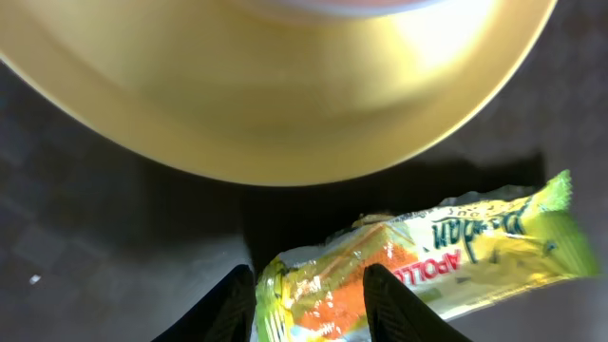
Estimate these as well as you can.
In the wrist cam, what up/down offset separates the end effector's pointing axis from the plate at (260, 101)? Up: 1.9 inches
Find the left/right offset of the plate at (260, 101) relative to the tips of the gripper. Left: 0.6 inches
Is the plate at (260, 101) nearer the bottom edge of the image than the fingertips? No
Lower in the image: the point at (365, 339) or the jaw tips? The point at (365, 339)
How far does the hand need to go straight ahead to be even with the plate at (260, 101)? 1.4 inches
